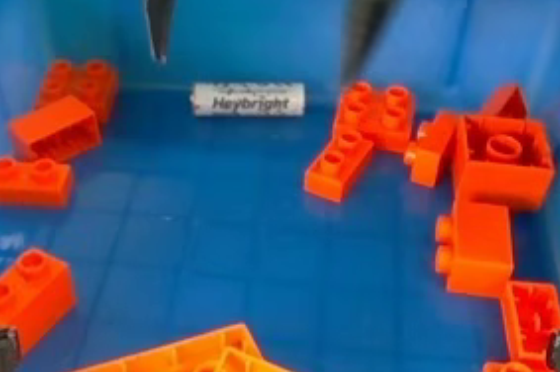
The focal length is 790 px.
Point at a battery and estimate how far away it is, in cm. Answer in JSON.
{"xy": [246, 103], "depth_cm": 31.7}
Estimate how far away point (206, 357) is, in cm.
22.6
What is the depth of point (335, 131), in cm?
30.0
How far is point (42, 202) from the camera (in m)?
0.28
